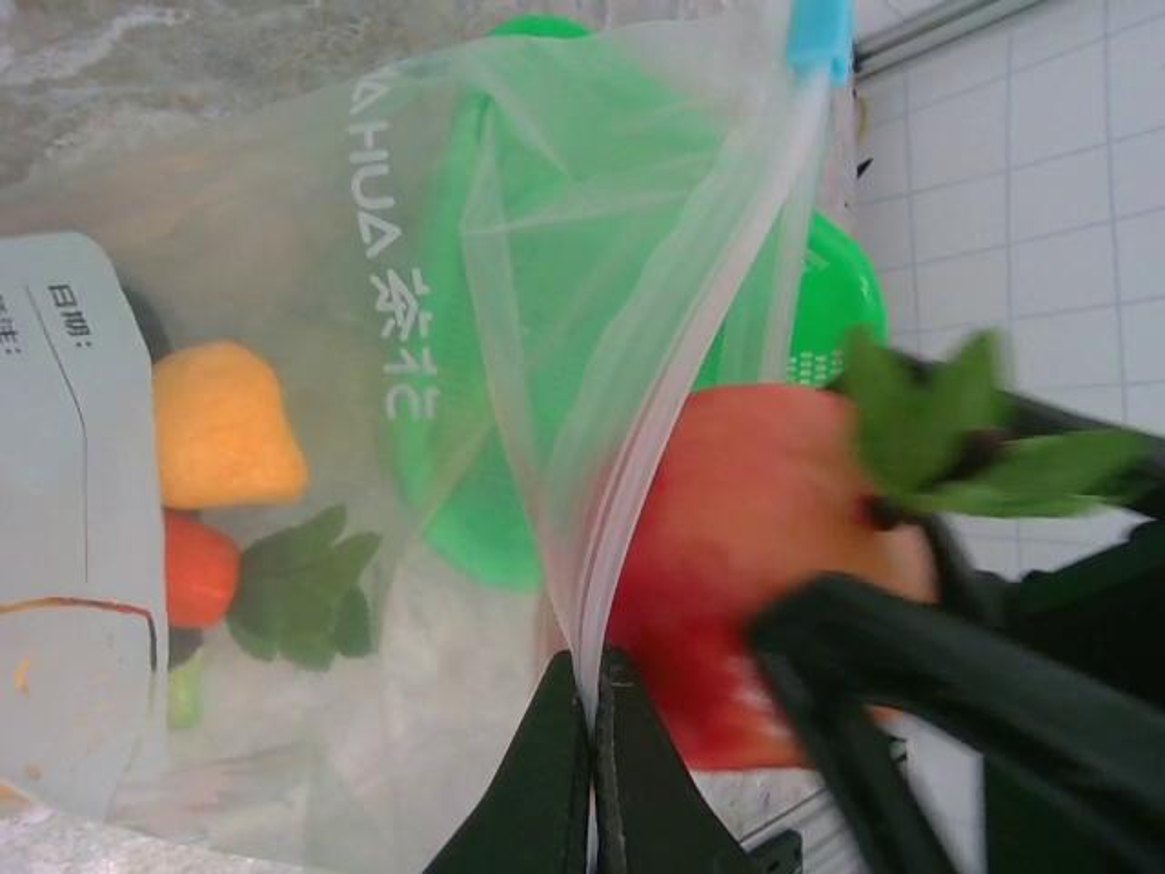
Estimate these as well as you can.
Suppose the camera sits at the origin with axes x forward, y left, z up. Where, in cm, is the orange citrus?
Answer:
(26.1, 13.1, 0.4)
I need the 3D location of the carrot in the camera's coordinate frame (x forward, y left, z up). What is it in cm?
Answer:
(28.4, 15.3, -5.1)
